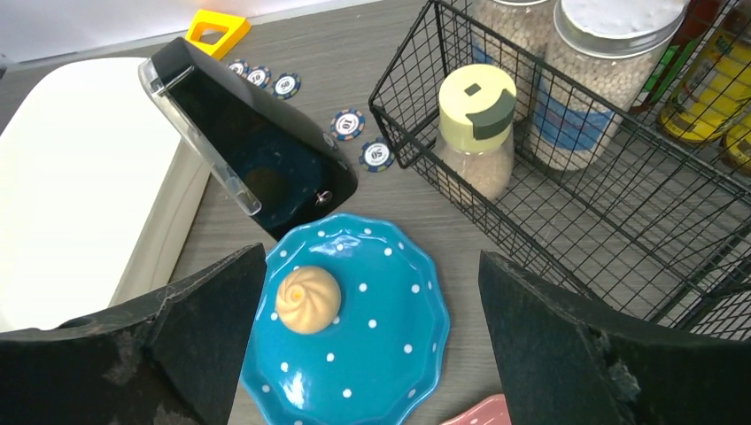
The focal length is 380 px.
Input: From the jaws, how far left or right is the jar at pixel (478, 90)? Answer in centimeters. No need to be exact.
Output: right: 6 cm
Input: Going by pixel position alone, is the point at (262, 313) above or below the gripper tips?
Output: below
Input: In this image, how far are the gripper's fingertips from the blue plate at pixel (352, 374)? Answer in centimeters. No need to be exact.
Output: ~22 cm
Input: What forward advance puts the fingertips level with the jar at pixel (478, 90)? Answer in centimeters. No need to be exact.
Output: ~13 cm
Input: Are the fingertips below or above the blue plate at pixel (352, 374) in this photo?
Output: above
